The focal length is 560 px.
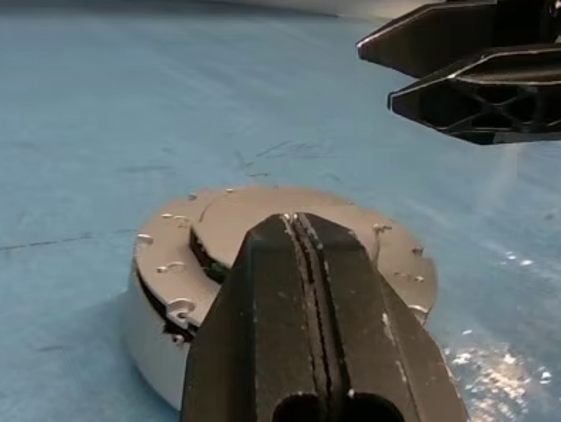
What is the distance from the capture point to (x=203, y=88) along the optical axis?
1.418ft

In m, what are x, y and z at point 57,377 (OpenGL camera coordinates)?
(-0.067, -0.050, -0.166)

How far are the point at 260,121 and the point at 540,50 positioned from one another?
0.852ft

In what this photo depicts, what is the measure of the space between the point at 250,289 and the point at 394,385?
0.069 feet

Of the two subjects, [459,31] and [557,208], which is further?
[557,208]

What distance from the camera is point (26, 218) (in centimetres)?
22.9

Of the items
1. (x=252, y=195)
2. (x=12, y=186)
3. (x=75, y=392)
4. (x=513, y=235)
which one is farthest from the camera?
(x=513, y=235)

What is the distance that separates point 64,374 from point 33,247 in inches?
2.61

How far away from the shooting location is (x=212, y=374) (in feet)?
0.213

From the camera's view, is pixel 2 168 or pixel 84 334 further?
pixel 2 168

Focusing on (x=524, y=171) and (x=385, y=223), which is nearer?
(x=385, y=223)

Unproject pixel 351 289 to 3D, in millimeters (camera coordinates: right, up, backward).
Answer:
(9, -10, -75)

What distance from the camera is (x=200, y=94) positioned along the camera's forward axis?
16.56 inches

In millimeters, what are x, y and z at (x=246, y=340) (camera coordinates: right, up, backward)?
(-4, -16, -68)

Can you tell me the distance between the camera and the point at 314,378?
0.063 meters

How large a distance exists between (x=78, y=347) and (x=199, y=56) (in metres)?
0.387

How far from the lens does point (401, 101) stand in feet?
0.497

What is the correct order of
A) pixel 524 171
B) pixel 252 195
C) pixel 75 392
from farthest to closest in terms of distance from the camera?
1. pixel 524 171
2. pixel 252 195
3. pixel 75 392

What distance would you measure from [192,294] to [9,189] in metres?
0.138

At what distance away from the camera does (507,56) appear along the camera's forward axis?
0.497 feet

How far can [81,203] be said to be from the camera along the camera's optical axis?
24.9 cm

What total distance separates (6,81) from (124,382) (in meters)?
0.257

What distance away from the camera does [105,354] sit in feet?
0.589
